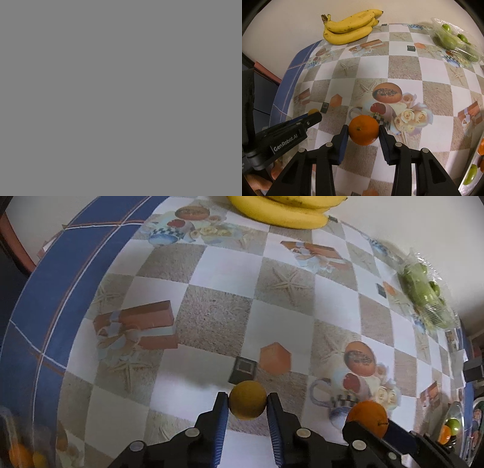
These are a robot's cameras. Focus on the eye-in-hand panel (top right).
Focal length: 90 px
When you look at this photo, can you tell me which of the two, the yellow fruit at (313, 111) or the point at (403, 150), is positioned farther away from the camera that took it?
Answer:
the yellow fruit at (313, 111)
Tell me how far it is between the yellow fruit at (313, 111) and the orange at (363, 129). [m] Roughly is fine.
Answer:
0.11 metres
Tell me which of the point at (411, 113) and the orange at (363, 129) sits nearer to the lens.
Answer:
the orange at (363, 129)
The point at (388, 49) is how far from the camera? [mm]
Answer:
188 millimetres
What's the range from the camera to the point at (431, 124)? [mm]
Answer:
117 millimetres
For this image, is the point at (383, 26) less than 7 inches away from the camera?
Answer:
no
